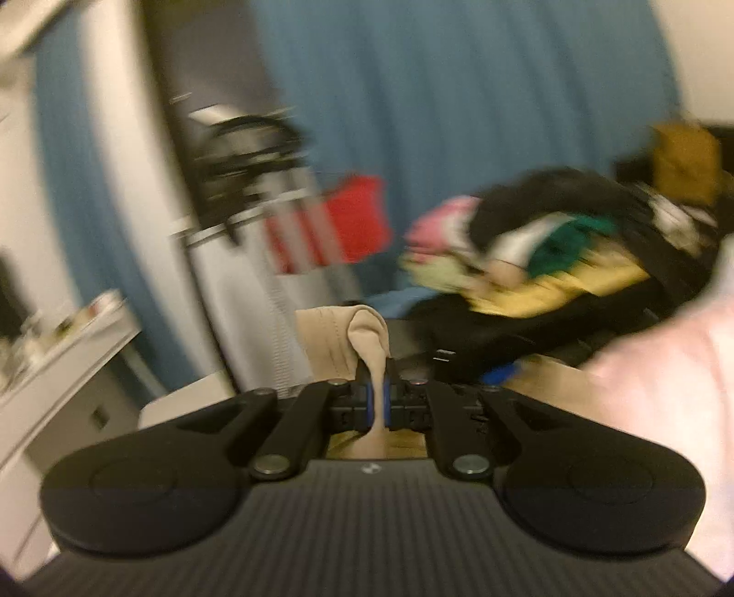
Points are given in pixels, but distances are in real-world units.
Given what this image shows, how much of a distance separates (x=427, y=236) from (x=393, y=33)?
741 millimetres

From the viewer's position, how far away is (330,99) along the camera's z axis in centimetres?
103.7

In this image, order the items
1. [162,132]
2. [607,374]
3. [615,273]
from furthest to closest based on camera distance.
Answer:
[162,132]
[615,273]
[607,374]

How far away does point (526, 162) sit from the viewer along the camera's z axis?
109.7 centimetres

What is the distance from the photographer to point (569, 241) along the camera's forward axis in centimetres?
73.3

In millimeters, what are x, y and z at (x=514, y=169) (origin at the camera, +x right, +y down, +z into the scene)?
(509, -423, 1110)

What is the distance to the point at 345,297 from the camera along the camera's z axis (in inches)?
37.24

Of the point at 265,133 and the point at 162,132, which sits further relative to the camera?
the point at 162,132

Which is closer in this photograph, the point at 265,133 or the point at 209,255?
the point at 265,133

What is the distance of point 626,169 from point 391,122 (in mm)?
963

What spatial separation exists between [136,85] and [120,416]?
1615 mm

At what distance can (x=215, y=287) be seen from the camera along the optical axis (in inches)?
54.12

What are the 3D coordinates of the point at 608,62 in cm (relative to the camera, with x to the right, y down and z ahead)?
(95.2, -91.3, 91.1)

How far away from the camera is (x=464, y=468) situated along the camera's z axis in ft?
0.179

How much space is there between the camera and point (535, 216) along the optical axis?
76.5 centimetres

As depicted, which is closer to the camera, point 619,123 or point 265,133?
point 265,133

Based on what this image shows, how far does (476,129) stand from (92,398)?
2031mm

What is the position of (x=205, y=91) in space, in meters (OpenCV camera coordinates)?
(-0.759, -0.881, 1.222)

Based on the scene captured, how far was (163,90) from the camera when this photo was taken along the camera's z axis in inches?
46.77

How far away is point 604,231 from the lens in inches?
29.57

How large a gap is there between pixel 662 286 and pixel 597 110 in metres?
0.789

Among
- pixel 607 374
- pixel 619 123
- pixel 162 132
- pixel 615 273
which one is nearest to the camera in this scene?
pixel 607 374

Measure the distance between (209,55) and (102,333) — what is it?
128.6 centimetres
